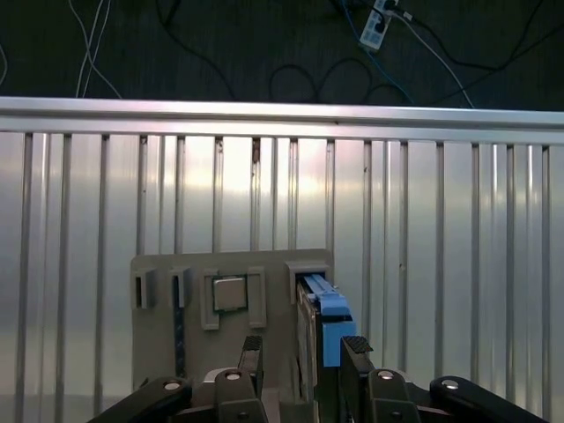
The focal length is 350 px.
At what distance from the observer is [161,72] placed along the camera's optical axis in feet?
3.969

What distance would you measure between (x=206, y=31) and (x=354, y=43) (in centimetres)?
52.3

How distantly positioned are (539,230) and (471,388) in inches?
13.81

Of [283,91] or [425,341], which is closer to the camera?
[425,341]

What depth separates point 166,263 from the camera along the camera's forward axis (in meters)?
0.357

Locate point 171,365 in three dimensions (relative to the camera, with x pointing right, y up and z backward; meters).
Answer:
(-0.111, -0.151, -0.353)

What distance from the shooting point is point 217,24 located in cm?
121.8

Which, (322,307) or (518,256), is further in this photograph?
(518,256)

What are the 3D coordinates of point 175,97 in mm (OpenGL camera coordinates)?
(-364, 415, -1208)

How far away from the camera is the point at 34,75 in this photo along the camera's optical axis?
1210 millimetres

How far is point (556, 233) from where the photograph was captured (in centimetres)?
37.9

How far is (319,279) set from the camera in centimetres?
30.1

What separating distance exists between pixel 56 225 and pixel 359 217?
12.53 inches

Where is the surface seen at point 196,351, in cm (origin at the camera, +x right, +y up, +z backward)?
(-8.5, -13.7, -35.5)

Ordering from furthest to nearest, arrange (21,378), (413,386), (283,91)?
(283,91)
(21,378)
(413,386)

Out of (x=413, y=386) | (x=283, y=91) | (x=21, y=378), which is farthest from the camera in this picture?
(x=283, y=91)

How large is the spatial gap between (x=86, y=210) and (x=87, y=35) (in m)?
1.158

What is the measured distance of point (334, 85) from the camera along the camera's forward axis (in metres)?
1.222

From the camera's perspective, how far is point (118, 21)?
121.3cm

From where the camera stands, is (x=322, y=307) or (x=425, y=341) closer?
(x=322, y=307)

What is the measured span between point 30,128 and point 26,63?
114.4 cm

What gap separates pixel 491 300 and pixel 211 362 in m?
0.304

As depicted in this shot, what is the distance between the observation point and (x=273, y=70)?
1217 mm
